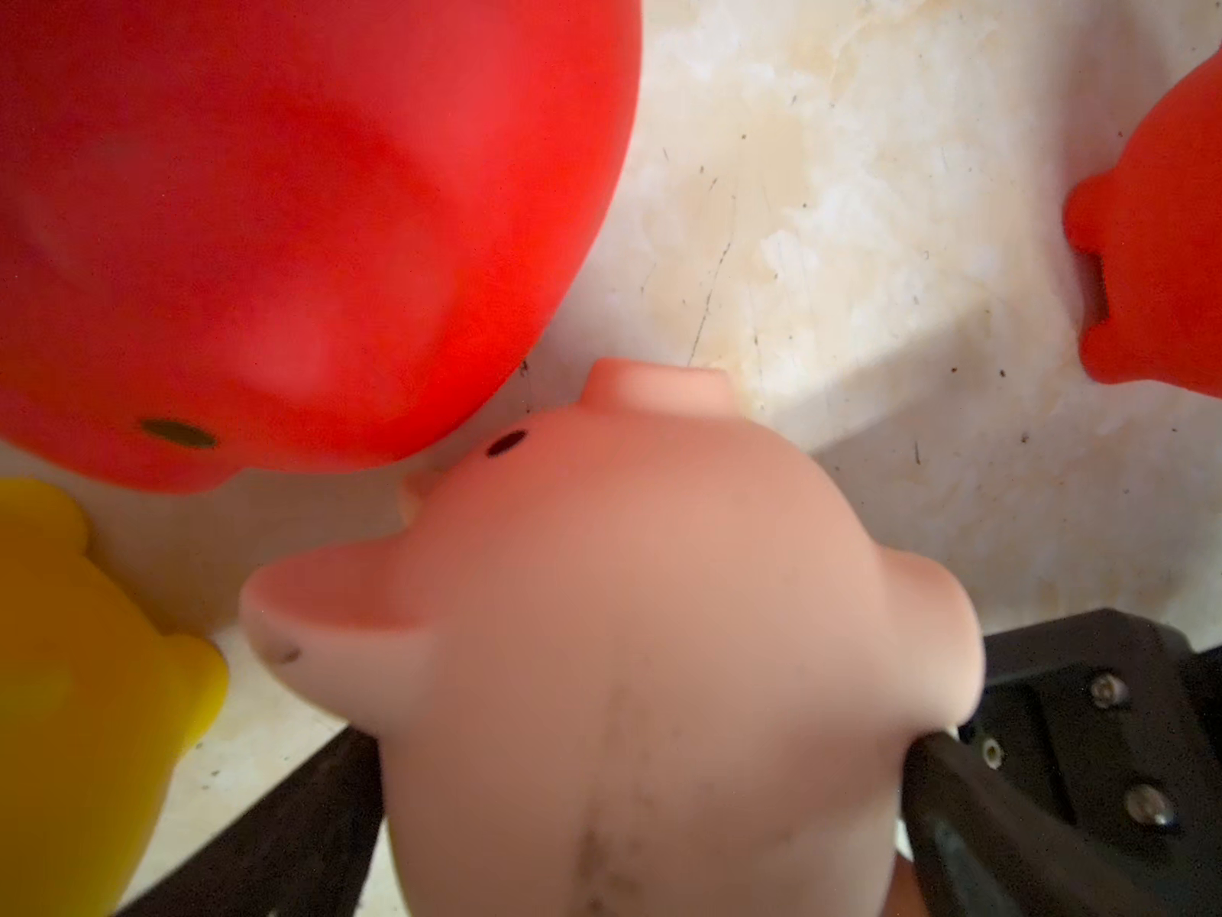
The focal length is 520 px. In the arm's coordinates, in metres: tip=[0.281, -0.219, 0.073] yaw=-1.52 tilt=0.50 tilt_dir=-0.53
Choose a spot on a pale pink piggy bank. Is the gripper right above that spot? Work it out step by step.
Pale pink piggy bank: at (570, 762)
Going straight down, the gripper lands at: (636, 745)
Gap right in the picture ≈ -0.015 m
Gap up in the picture ≈ 0.013 m (measured in the arm's xy plane; from this camera angle, the point appears below the landing spot)
Picture right, in the arm's axes = (cos(yaw), sin(yaw)) = (cos(-1.52), sin(-1.52)) = (0.051, -0.999)
Picture up, in the arm's axes = (-sin(yaw), cos(yaw)) = (0.999, 0.051)
Move = gap right × picture right + gap up × picture up = -0.015 × (0.051, -0.999) + 0.013 × (0.999, 0.051) = (0.012, 0.016) m
Target = tip + move = (0.281, -0.219) + (0.012, 0.016) = (0.293, -0.203) m
Distance to move = √(0.012² + 0.016²) = 0.02000 m
Lined up (within 0.02 m)? 0.02000 ≥ 0.02, so no
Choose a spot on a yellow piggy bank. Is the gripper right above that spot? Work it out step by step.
Yellow piggy bank: at (56, 704)
Going straight down, the gripper lands at: (636, 745)
Gap right in the picture ≈ -0.090 m
Gap up in the picture ≈ 0.016 m
Picture right, in the arm's axes = (cos(yaw), sin(yaw)) = (cos(-1.52), sin(-1.52)) = (0.051, -0.999)
Picture up, in the arm's axes = (-sin(yaw), cos(yaw)) = (0.999, 0.051)
Move = gap right × picture right + gap up × picture up = -0.090 × (0.051, -0.999) + 0.016 × (0.999, 0.051) = (0.011, 0.091) m
Target = tip + move = (0.281, -0.219) + (0.011, 0.091) = (0.292, -0.128) m
Distance to move = √(0.011² + 0.091²) = 0.092 m
Lined up (within 0.02 m)? 0.092 ≥ 0.02, so no
